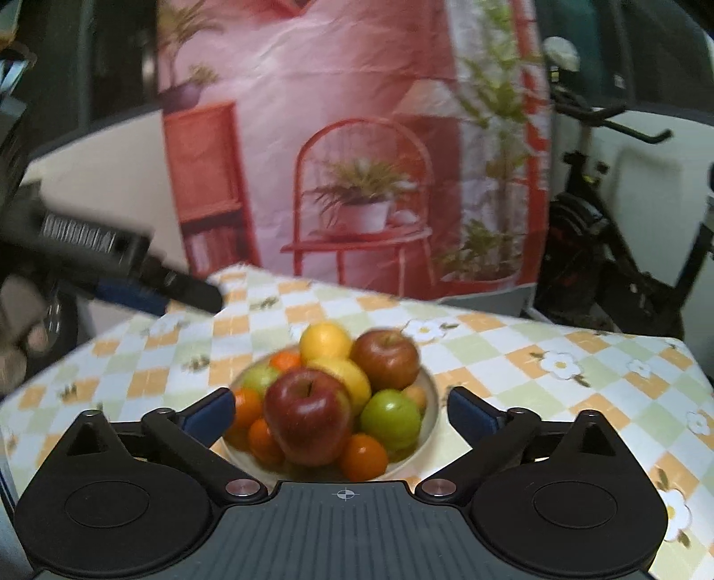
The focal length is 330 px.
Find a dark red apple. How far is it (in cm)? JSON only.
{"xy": [388, 355], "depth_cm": 28.4}
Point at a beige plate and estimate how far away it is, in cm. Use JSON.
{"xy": [244, 460], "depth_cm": 23.1}
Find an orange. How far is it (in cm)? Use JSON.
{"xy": [266, 449], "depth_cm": 23.2}
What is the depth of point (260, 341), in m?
0.43
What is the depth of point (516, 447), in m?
0.07
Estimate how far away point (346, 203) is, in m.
0.90
